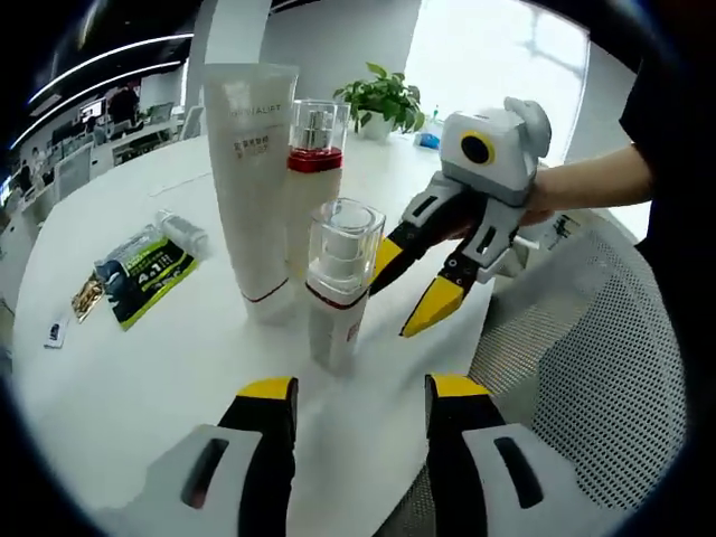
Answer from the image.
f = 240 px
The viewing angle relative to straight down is 50 deg.
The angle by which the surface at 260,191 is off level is 86 deg.
